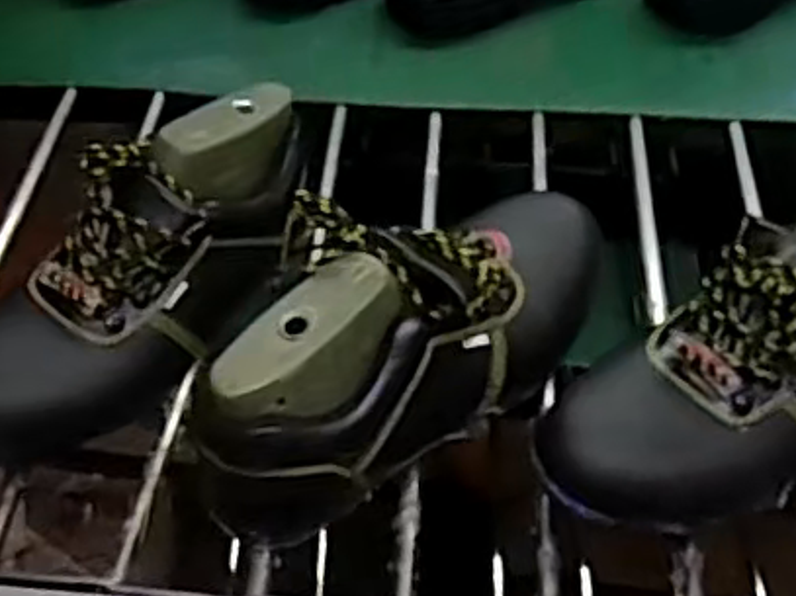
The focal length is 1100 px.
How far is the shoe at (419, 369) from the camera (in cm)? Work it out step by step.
Edges: (196, 467), (592, 215)
Real size across the view ≈ 24.7 cm
Size in the image = √((592 - 196)² + (467 - 215)²) = 469 px
Distance from the camera = focal length × real size / size in the image = 1100 × 24.7 / 469 = 57.9 cm
